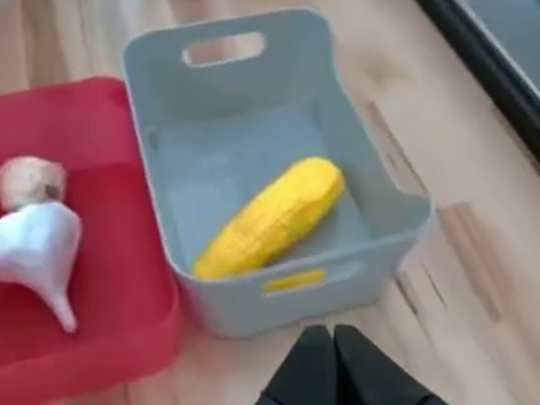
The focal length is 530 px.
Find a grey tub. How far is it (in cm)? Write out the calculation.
Pixel: (218, 154)
Edge pixels: (150, 197), (374, 141)
Span in pixels = sqrt((374 - 150)^2 + (197 - 141)^2) = 231 px
Physical span ≈ 15.1 cm
Depth = focal length * physical span / span in pixels = 530 * 15.1 / 231 = 34.6 cm
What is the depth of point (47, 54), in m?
0.443
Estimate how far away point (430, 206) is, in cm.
26.5
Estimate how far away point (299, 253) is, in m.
0.340
